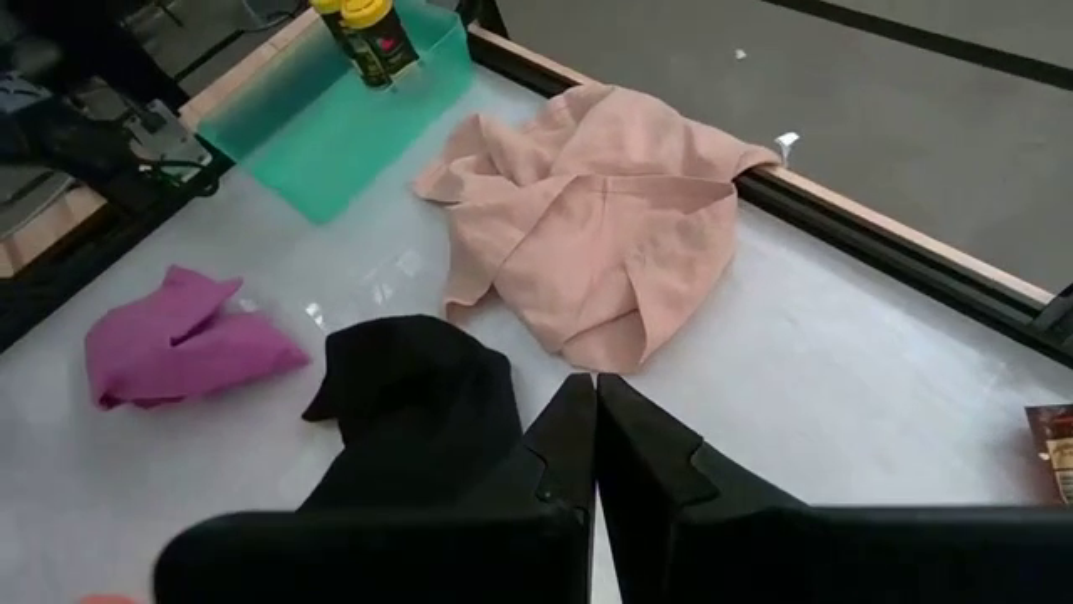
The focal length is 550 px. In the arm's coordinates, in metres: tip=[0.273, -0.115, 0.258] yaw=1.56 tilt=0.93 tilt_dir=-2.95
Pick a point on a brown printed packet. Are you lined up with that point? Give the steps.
Brown printed packet: pixel (1045, 433)
Going straight down, the gripper lands at: (676, 554)
Error right in the picture ≈ 0.207 m
Error up in the picture ≈ 0.053 m
Picture right, in the arm's axes = (cos(yaw), sin(yaw)) = (cos(1.56), sin(1.56)) = (0.011, 1.000)
Picture up, in the arm's axes = (-sin(yaw), cos(yaw)) = (-1.000, 0.011)
Move = error right × picture right + error up × picture up = 0.207 × (0.011, 1.000) + 0.053 × (-1.000, 0.011) = (-0.051, 0.208) m
New position = tip + move = (0.273, -0.115) + (-0.051, 0.208) = (0.222, 0.093) m
Length of the move = √((-0.051)² + 0.208²) = 0.214 m
Lined up (within 0.02 m)? 0.214 ≥ 0.02, so no
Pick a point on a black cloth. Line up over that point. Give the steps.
Black cloth: pixel (414, 393)
Going straight down, the gripper lands at: (676, 554)
Error right in the picture ≈ -0.162 m
Error up in the picture ≈ 0.100 m
Picture right, in the arm's axes = (cos(yaw), sin(yaw)) = (cos(1.56), sin(1.56)) = (0.011, 1.000)
Picture up, in the arm's axes = (-sin(yaw), cos(yaw)) = (-1.000, 0.011)
Move = error right × picture right + error up × picture up = -0.162 × (0.011, 1.000) + 0.100 × (-1.000, 0.011) = (-0.102, -0.161) m
New position = tip + move = (0.273, -0.115) + (-0.102, -0.161) = (0.171, -0.276) m
Length of the move = √((-0.102)² + (-0.161)²) = 0.191 m
Lined up before the move (within 0.02 m)? 0.191 ≥ 0.02, so no
